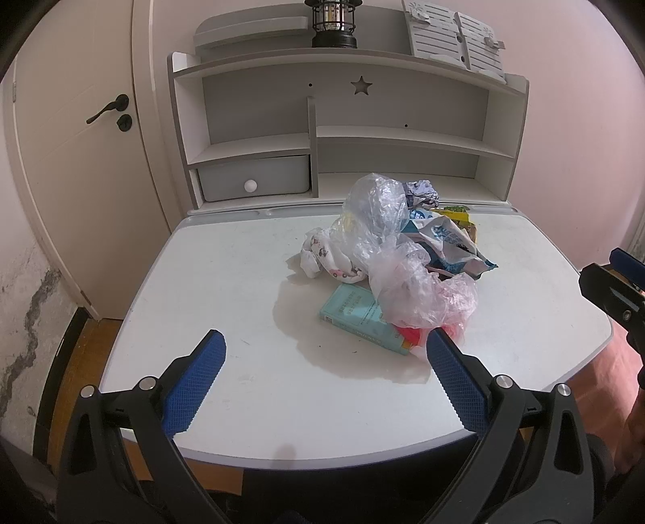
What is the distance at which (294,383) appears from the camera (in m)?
0.21

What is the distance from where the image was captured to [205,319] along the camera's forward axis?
0.861 feet

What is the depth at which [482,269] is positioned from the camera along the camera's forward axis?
0.25 meters

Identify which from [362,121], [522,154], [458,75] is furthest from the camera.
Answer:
[522,154]

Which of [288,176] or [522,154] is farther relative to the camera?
[522,154]

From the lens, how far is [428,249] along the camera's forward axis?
0.789 ft

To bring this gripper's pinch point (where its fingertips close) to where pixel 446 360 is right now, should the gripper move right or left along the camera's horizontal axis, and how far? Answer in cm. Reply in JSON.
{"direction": "right", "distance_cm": 5.1}

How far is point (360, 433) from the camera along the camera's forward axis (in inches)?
6.69

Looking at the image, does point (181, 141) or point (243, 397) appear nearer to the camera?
point (243, 397)

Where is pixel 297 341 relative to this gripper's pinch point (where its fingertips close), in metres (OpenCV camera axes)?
(-0.027, 0.047, 0.113)

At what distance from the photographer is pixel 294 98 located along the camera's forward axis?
1.541ft

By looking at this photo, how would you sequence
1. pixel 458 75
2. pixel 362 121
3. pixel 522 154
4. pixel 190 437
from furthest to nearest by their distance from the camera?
pixel 522 154, pixel 362 121, pixel 458 75, pixel 190 437

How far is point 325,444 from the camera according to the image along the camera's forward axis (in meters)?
0.16

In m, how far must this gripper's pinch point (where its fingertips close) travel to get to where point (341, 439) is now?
0.12

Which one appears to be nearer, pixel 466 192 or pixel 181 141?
pixel 181 141

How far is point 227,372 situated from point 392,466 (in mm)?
176

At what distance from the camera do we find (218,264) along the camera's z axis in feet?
1.11

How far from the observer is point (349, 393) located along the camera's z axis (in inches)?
7.86

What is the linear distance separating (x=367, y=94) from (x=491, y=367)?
57.2 cm

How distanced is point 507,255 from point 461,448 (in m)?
0.33

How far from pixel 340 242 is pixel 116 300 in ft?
4.00

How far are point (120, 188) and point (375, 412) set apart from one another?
34.03 inches

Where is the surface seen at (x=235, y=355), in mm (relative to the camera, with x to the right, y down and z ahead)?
(-89, 95, 228)

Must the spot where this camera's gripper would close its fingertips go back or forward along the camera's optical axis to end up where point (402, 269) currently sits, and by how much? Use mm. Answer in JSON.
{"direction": "forward", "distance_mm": 63}

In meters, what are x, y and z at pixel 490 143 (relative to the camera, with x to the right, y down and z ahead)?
(0.456, -0.323, 0.505)

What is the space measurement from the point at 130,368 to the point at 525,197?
3.864 ft

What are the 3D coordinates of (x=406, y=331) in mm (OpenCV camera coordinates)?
(81, 68, 227)
